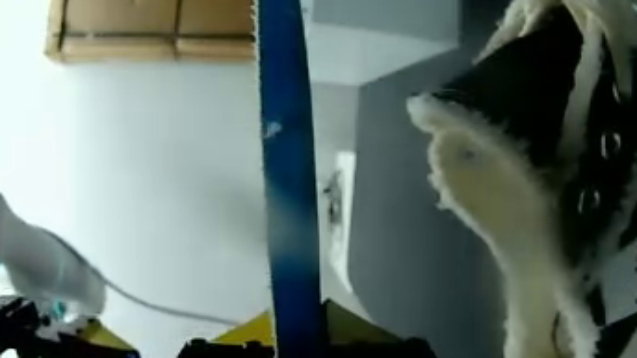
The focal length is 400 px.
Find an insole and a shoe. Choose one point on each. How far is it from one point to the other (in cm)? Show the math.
Insole: at (281, 97), depth ≈ 7.9 cm
Shoe: at (606, 153), depth ≈ 8.9 cm
Gap across the image ≈ 9.1 cm
Depth gap = 8.9 − 7.9 = 1.0 cm
Total distance = √(gap across the image² + depth gap²) = √(9.1² + 1.0²) = 9.2 cm
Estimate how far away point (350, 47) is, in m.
0.400
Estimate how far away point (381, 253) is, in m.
0.543
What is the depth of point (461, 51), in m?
0.333
